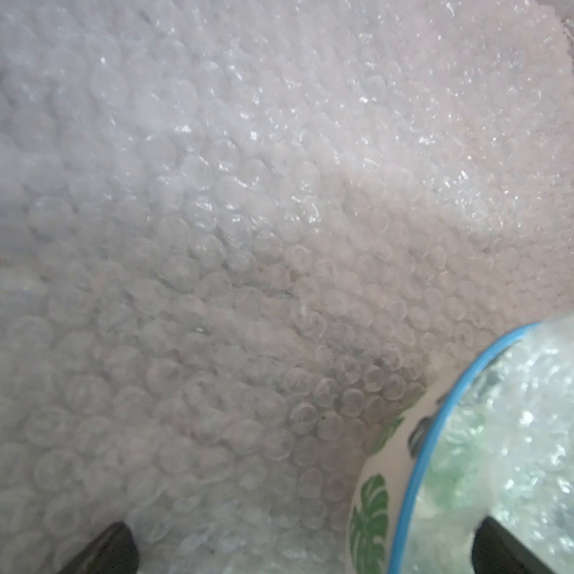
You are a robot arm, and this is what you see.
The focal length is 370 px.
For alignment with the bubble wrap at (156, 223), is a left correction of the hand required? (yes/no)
yes

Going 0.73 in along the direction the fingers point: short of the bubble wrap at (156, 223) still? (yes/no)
yes

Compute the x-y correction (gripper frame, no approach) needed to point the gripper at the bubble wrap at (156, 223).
left 1.7 in, up 2.6 in

